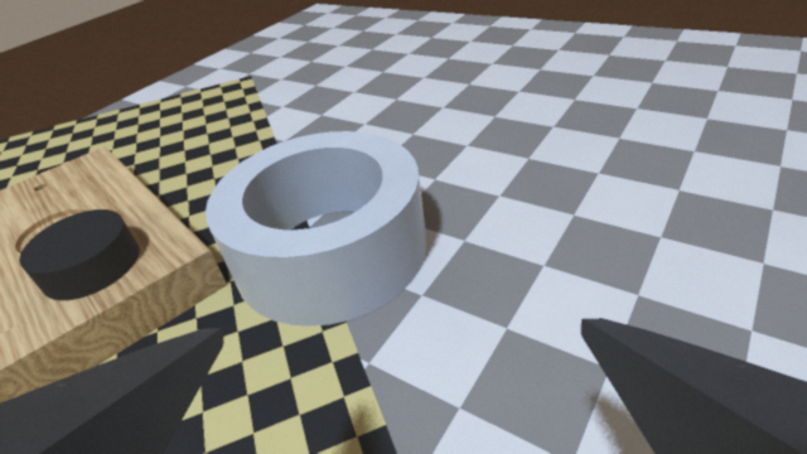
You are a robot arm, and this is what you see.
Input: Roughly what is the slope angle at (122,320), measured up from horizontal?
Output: 90°
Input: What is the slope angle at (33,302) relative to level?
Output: 0°
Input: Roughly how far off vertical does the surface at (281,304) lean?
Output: 0°
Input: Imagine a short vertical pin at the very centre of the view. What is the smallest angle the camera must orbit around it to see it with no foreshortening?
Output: 39°
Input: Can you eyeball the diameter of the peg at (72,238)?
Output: 50 mm
